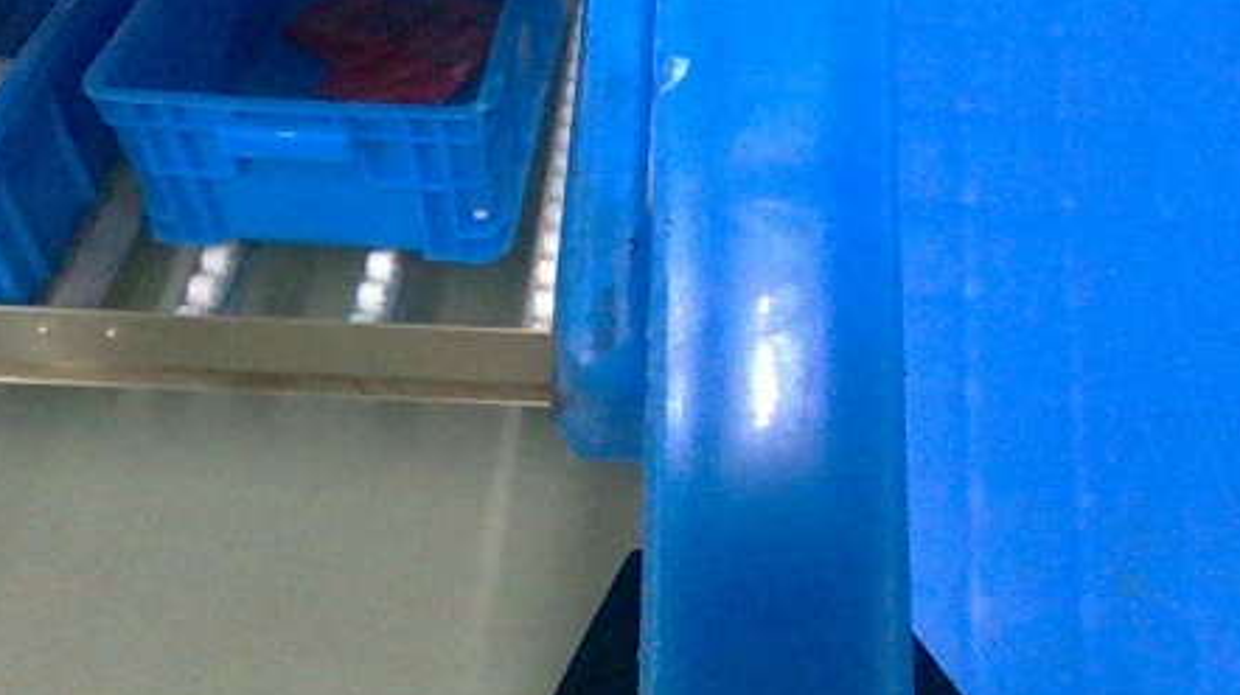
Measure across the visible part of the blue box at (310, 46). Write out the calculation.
Actual size ~ 35.5 cm
Edges: (119, 34), (552, 62)
Size in the image = sqrt((552 - 119)**2 + (62 - 34)**2) = 434 px
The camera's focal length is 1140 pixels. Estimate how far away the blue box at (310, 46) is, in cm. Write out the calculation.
Distance from the camera = focal length * actual size / size in the image = 1140 * 35.5 / 434 = 93.2 cm
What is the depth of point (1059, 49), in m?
0.258
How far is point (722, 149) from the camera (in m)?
0.074
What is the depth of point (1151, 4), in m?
0.260
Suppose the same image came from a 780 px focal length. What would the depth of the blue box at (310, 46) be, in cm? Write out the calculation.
Distance from the camera = focal length * actual size / size in the image = 780 * 35.5 / 434 = 63.8 cm
